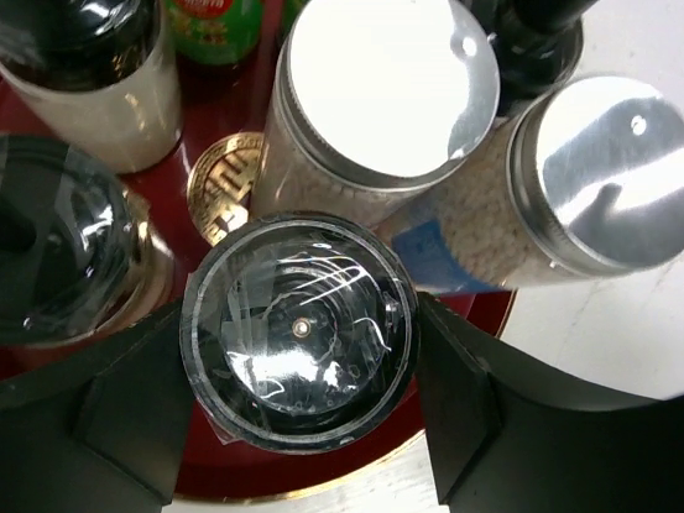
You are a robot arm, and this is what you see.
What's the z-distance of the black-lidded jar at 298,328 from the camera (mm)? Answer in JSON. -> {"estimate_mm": 119}
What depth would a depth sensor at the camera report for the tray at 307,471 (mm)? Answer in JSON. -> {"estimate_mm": 235}
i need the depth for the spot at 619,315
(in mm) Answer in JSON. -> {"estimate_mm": 312}
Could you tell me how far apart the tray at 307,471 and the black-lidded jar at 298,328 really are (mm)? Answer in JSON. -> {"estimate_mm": 145}
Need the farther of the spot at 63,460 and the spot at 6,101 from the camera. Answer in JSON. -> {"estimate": "spot at 6,101"}
